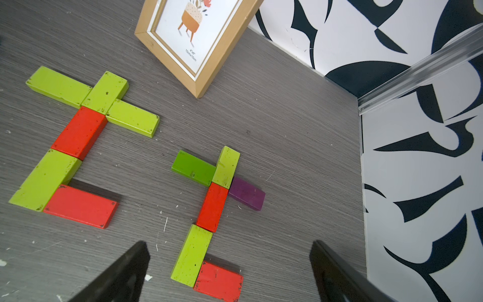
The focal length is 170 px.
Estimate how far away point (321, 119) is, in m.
0.398
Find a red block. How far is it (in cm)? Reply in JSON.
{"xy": [74, 204], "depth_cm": 18.6}
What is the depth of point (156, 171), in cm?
23.8
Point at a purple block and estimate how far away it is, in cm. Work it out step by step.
Pixel: (244, 191)
Edge pixels: (231, 185), (263, 202)
Span in pixels = √((263 − 231)² + (202 − 185)²) = 36 px
Physical span ≈ 5.8 cm
Distance = focal length × physical span ÷ span in pixels = 170 × 5.8 ÷ 36 = 27.4 cm
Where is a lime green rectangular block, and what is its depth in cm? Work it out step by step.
Pixel: (187, 267)
Edge pixels: (181, 250), (203, 260)
Span in pixels = √((203 − 181)² + (260 − 250)²) = 24 px
Physical span ≈ 3.0 cm
Distance = focal length × physical span ÷ span in pixels = 170 × 3.0 ÷ 24 = 21.2 cm
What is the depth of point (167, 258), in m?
0.212
